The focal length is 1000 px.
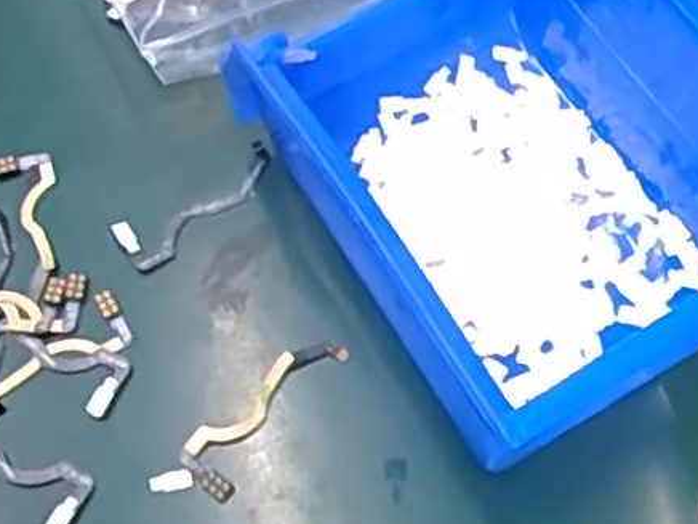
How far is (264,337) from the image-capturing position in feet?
0.926

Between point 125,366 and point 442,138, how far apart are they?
0.381 ft

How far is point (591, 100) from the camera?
0.310 m

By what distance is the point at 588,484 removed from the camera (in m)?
0.265

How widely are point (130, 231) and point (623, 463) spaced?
15.6 cm

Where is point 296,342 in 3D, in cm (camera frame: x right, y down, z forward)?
(-1.5, 2.3, 28.2)

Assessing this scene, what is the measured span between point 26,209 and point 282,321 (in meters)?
0.087

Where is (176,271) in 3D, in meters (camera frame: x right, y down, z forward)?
(-0.051, 0.003, 0.295)

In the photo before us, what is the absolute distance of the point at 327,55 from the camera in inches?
11.47

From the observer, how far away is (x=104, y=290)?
29.2cm

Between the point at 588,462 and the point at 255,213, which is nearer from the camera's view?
the point at 588,462

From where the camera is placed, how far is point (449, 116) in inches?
12.24

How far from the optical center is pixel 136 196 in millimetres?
306

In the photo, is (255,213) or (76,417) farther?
(255,213)

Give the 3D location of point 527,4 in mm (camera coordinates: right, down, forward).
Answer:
(56, -80, 312)

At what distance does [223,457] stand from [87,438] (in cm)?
3.8

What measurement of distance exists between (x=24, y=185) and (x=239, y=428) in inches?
4.10

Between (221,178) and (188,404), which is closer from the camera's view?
(188,404)

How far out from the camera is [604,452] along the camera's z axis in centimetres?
26.8

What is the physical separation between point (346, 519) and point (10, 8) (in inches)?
8.15

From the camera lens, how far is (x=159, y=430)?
274mm
